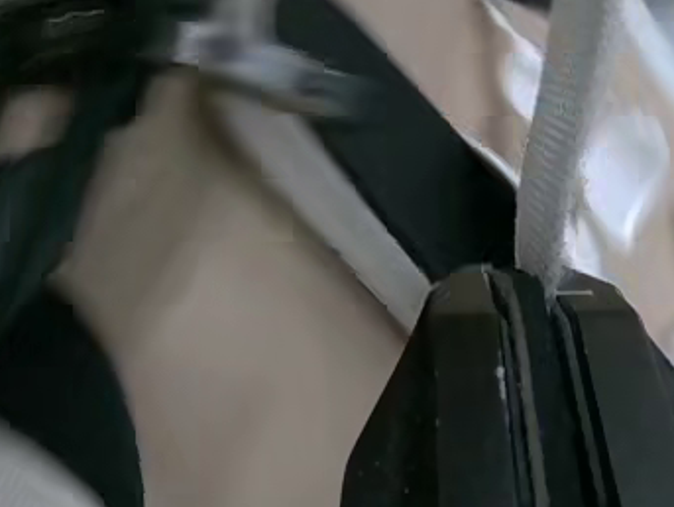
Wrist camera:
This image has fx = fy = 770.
Q: Please identify which of pixel column 635, row 388 and pixel column 0, row 195 is nearest the camera.
A: pixel column 635, row 388 B: pixel column 0, row 195
A: A: pixel column 635, row 388
Q: Looking at this photo, is pixel column 574, row 486 or pixel column 325, row 144 farther from where the picture was taken?
A: pixel column 574, row 486 B: pixel column 325, row 144
A: B: pixel column 325, row 144
Q: Give the depth of pixel column 470, row 61 relative to the camera.
A: 1604 millimetres B: 796 millimetres C: 196 millimetres D: 396 millimetres
A: D: 396 millimetres
Q: Depth check: which is nearer the camera, pixel column 337, row 189 or pixel column 521, row 323?
A: pixel column 521, row 323 B: pixel column 337, row 189
A: A: pixel column 521, row 323
Q: In three-dimensional space, how far apart are pixel column 574, row 486 and pixel column 0, row 195?
A: 36 millimetres B: 121 millimetres C: 221 millimetres D: 66 millimetres
A: B: 121 millimetres
